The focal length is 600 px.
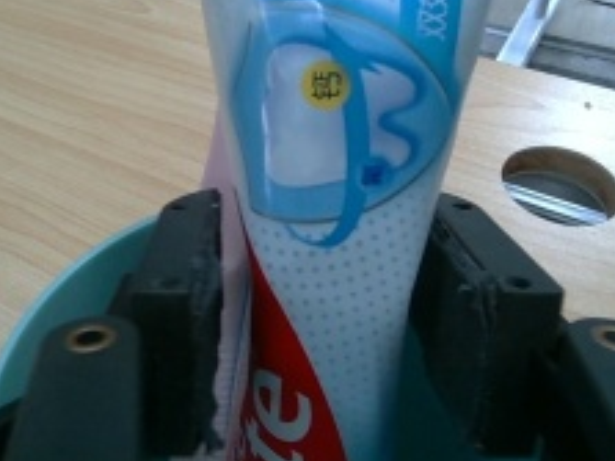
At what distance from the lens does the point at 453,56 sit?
6.3 cm

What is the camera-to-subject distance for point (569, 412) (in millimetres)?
69

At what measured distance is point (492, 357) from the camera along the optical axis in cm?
7.5

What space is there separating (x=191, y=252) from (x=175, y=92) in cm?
25.0

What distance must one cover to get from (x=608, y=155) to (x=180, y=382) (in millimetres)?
264

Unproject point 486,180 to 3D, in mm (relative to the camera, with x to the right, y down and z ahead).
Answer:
(78, -22, 269)

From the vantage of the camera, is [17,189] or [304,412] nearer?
[304,412]

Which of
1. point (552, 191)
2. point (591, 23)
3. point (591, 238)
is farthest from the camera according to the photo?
point (591, 23)

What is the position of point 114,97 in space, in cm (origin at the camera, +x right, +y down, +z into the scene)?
(-10.2, -7.0, 30.6)

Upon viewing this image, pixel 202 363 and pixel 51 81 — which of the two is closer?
pixel 202 363

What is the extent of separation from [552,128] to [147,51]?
0.724 ft

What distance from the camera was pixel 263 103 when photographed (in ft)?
0.209

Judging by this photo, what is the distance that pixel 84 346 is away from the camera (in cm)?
6.6

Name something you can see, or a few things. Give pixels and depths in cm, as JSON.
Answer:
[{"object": "toothpaste tube", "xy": [343, 150], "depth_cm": 6.4}]

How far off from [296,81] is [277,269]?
0.068ft

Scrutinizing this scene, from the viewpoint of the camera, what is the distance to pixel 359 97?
6.3 cm

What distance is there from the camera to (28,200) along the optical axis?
0.837 feet

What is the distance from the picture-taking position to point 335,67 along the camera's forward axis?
0.062 meters
